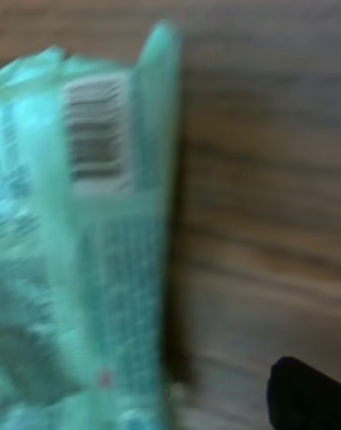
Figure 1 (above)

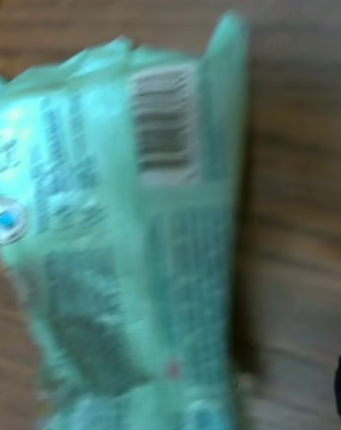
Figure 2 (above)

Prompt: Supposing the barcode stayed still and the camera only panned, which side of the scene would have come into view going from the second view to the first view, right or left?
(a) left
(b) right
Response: b

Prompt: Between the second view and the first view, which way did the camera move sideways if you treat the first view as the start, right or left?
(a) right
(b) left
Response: b

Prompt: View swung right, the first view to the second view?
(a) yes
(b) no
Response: b

